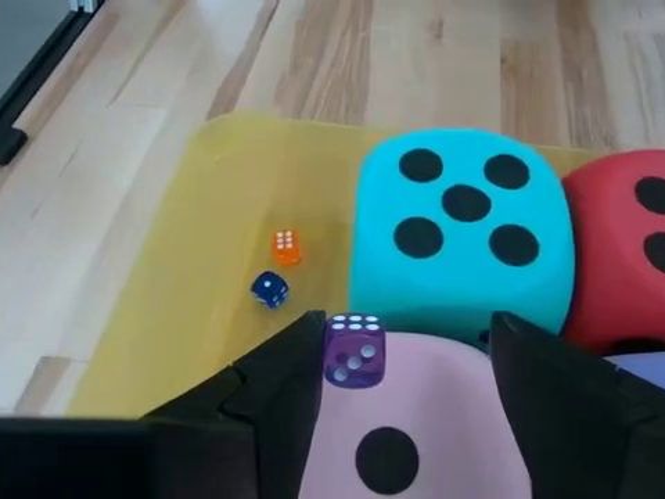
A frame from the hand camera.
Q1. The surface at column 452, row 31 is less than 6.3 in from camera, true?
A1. No

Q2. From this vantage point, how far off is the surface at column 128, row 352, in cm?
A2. I'd say 22.1 cm.

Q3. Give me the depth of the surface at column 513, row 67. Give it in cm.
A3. Roughly 31.5 cm from the viewpoint.

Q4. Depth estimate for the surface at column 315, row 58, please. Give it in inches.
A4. I'd estimate 13.1 in.

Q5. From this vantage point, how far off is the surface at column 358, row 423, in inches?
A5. It's roughly 4.9 in from the lens.

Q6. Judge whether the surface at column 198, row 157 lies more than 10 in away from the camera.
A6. No

